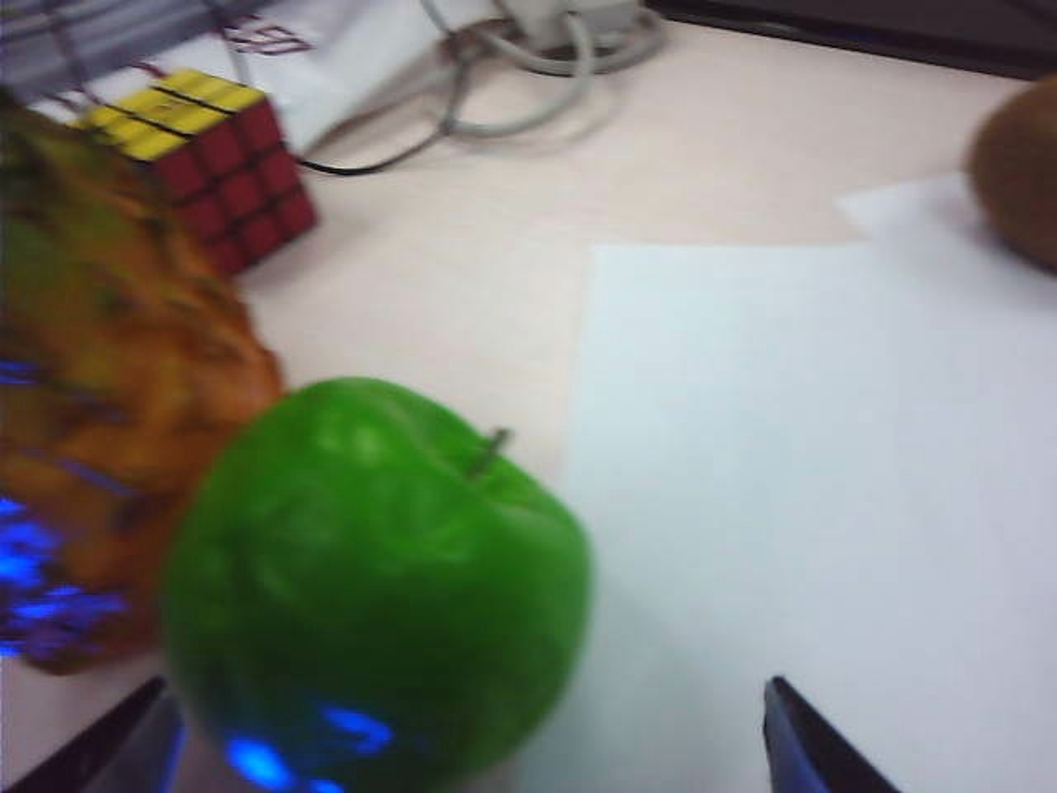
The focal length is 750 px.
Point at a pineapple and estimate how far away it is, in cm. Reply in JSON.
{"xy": [134, 364], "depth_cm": 13.7}
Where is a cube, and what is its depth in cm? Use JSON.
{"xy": [203, 131], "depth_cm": 27.5}
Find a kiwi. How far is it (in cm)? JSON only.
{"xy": [1014, 147], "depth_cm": 24.3}
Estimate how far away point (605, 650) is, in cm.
17.9
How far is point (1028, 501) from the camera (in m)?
0.193
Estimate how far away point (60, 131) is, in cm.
13.7
